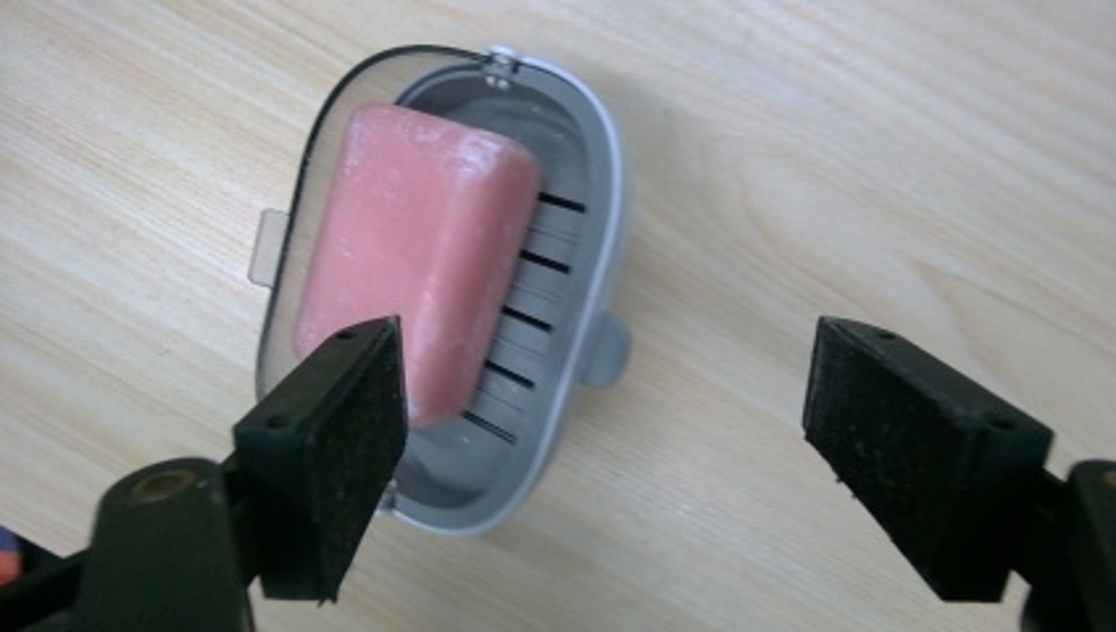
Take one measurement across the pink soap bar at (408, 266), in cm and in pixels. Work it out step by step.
Physical size ≈ 6.0 cm
Opposite edges: (319, 241), (503, 293)
Size in the image = √((503 - 319)² + (293 - 241)²) = 191 px
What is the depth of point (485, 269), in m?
0.165
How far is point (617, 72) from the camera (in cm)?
19.0
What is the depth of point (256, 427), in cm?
6.5
